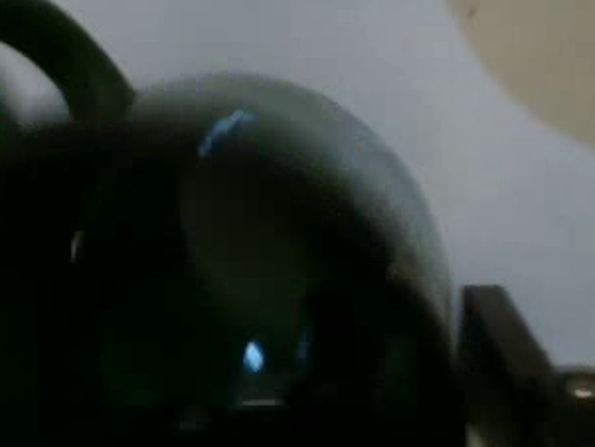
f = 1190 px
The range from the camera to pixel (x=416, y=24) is 23.9cm.
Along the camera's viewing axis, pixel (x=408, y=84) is 24.1cm out.
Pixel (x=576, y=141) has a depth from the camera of 23.3cm.
